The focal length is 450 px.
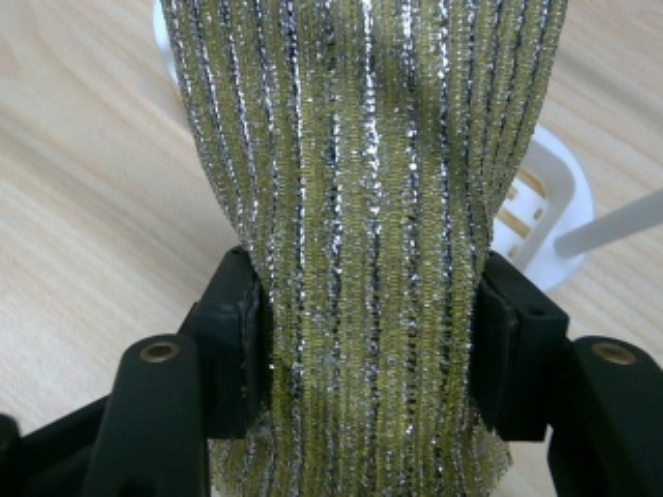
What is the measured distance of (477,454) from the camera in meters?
0.09

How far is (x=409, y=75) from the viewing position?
6.8 cm

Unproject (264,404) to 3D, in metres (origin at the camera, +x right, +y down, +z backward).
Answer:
(-0.012, 0.029, -0.082)

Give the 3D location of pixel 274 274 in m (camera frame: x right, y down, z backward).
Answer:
(-0.010, 0.005, -0.078)

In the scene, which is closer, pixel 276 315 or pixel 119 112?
pixel 276 315

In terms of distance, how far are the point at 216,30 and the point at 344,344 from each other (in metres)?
0.06

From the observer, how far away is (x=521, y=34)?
7.0 centimetres

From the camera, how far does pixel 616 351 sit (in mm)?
69

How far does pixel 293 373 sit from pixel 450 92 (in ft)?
0.18

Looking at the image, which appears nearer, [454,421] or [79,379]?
[454,421]

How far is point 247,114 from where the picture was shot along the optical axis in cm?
7.4

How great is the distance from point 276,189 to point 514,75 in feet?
0.14

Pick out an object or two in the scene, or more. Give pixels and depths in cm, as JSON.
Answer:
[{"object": "glittery scouring sponge", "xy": [367, 208], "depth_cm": 7.3}]

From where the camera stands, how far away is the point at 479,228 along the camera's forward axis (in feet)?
0.26

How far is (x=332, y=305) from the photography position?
0.08 m

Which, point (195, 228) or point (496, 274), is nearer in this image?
point (496, 274)

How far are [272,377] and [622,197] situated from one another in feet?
0.54

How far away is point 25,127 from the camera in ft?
0.53
